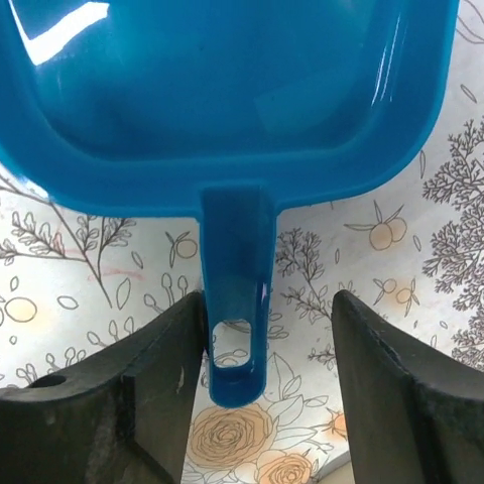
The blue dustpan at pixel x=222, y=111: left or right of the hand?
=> left
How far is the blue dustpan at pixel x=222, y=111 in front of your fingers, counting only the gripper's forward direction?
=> about 3.0 cm
